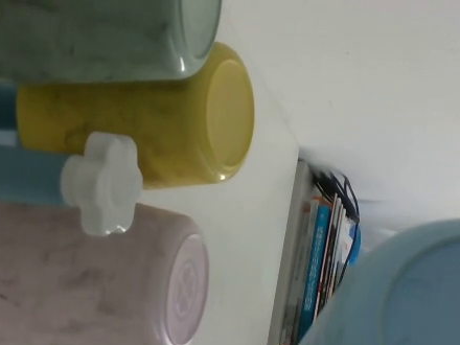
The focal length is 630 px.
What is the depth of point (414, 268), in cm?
11.6
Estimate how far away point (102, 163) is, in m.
0.183
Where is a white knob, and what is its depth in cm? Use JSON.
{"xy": [102, 182], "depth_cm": 18.3}
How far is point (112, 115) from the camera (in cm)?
25.4
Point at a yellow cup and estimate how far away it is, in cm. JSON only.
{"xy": [190, 125], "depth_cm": 24.5}
